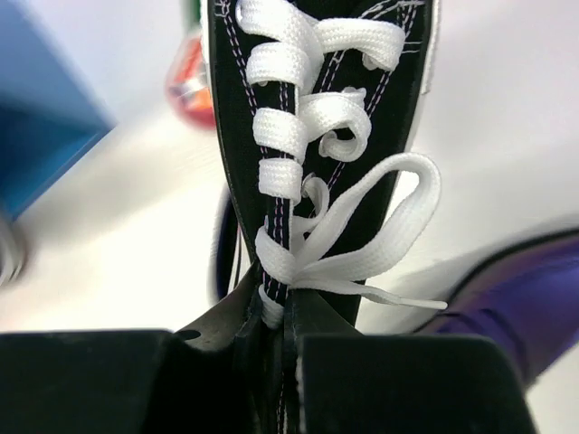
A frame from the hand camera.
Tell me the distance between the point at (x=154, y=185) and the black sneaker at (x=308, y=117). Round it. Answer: Straight line: 0.31 m.
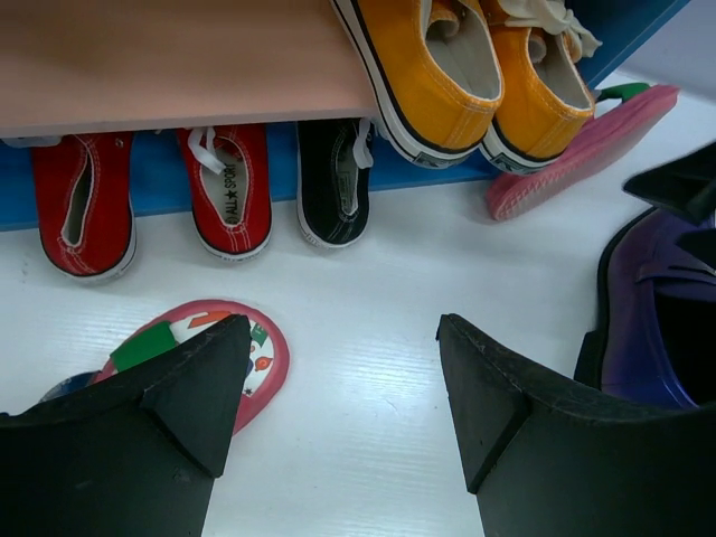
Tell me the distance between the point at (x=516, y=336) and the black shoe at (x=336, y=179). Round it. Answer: Straight line: 0.24 m.
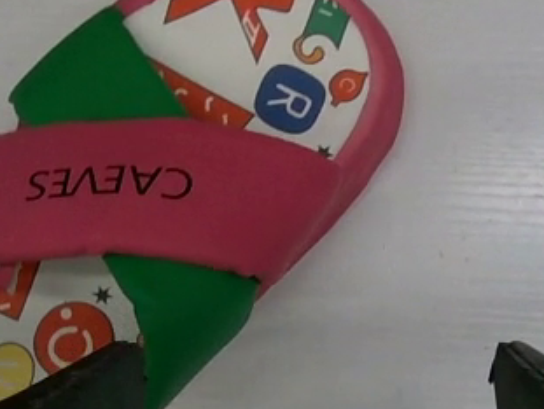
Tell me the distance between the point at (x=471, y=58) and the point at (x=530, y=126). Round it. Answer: Straight line: 0.04 m.
